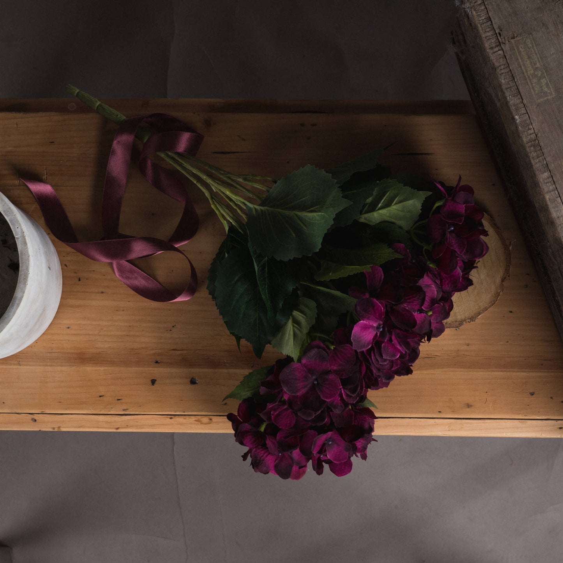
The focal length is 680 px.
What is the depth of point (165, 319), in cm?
82.1
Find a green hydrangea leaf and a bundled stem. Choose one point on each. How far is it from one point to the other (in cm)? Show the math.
Green hydrangea leaf: pixel (244, 301), depth ~ 69.2 cm
Bundled stem: pixel (198, 172), depth ~ 74.6 cm
Offset in the image plane ~ 14.9 cm
Depth offset = 74.6 - 69.2 = 5.4 cm
Straight-line distance = sqrt(offset in the image plane**2 + depth offset**2) = sqrt(14.9**2 + 5.4**2) = 15.8 cm
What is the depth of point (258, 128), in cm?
84.5
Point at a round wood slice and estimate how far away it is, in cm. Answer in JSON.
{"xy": [483, 280], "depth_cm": 81.8}
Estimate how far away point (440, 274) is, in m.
0.69
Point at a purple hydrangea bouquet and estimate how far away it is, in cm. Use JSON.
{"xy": [329, 295], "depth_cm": 68.7}
